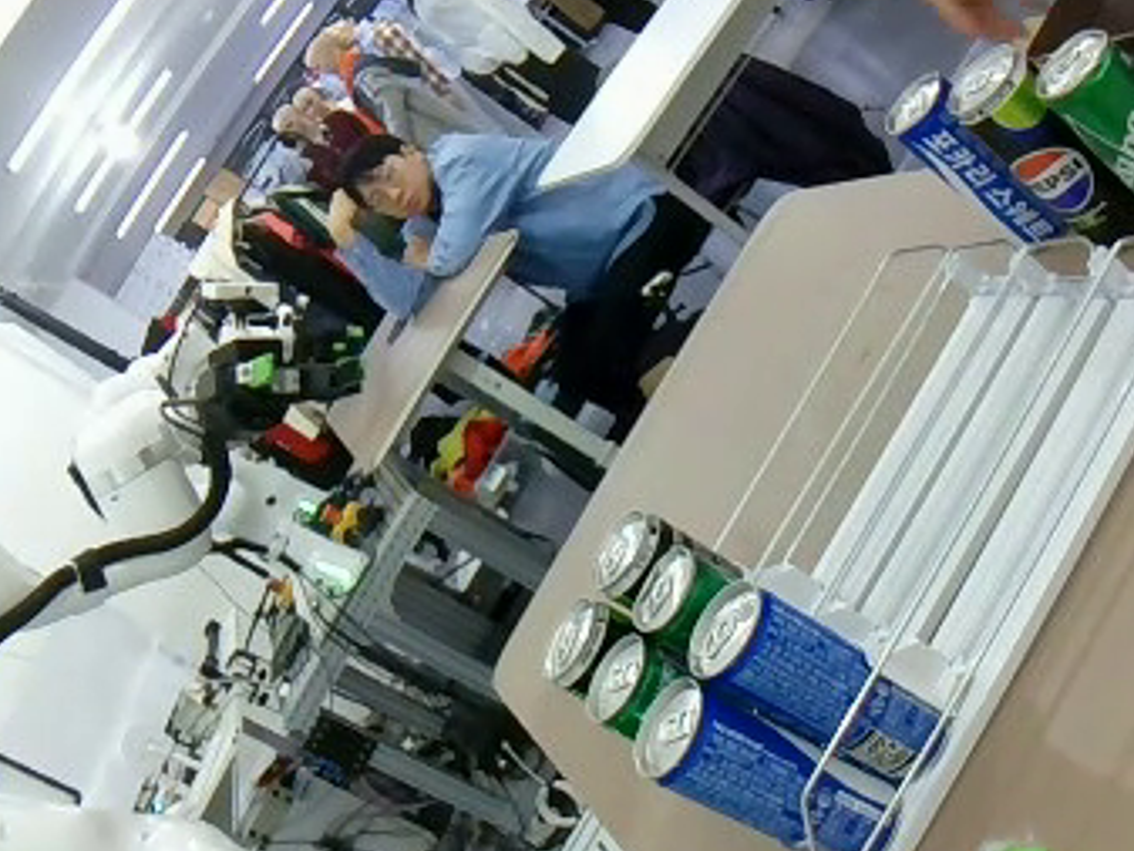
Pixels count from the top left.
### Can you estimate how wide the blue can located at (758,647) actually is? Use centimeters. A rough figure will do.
5cm, roughly.

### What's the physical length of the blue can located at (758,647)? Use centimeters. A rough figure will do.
Around 13cm long.

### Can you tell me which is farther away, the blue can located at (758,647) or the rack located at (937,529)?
The rack is the more distant one.

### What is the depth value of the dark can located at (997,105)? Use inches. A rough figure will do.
It's roughly 26in from the lens.

